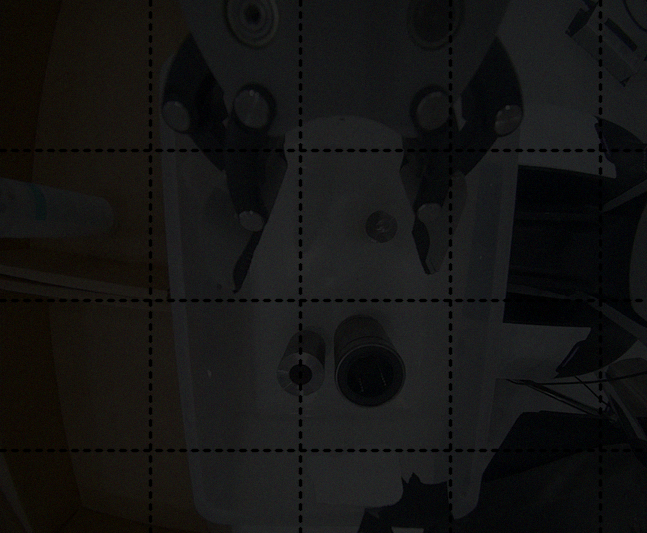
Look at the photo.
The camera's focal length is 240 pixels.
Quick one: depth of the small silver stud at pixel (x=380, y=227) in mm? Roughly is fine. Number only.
191
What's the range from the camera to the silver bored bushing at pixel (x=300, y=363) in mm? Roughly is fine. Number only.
192
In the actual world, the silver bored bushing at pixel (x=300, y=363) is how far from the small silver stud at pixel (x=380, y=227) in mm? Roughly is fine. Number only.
125
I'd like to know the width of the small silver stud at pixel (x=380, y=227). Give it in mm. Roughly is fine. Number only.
27
